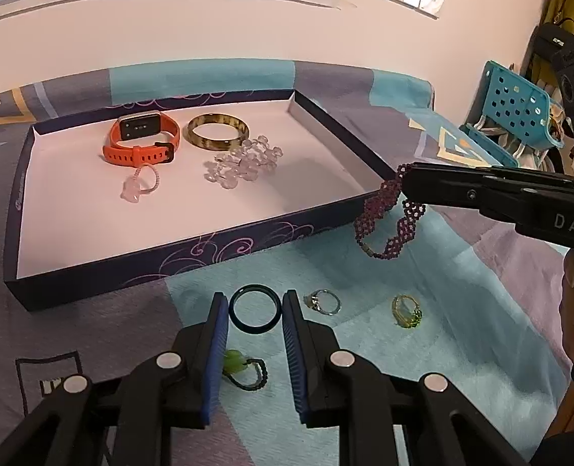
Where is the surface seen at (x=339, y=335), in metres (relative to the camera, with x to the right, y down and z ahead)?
(0.033, 0.061, 0.178)

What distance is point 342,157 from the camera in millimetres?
309

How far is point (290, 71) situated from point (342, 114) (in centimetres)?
10.1

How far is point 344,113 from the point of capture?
1.270 feet

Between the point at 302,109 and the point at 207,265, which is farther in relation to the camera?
the point at 302,109

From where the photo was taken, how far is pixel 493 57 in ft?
2.165

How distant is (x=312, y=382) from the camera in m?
0.075

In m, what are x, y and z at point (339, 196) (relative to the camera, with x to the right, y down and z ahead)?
(0.046, -0.031, 0.268)

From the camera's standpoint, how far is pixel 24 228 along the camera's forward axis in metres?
0.165

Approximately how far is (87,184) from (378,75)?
0.498 m

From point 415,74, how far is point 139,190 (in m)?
0.599

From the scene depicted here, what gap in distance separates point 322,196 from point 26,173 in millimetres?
249

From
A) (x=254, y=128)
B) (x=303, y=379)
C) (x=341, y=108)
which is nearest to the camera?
(x=303, y=379)

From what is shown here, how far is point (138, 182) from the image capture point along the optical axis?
22.4 cm

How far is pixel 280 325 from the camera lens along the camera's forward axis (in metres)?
0.173

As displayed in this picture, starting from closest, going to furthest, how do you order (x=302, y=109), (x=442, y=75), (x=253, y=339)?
(x=253, y=339)
(x=302, y=109)
(x=442, y=75)

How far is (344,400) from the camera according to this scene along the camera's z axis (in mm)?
70

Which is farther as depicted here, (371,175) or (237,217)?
(371,175)

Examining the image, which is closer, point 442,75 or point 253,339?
point 253,339

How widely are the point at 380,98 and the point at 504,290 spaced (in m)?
0.416

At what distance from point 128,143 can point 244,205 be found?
0.134 metres

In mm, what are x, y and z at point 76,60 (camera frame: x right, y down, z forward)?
(-236, -198, 253)

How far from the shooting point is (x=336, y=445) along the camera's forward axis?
13.2 cm
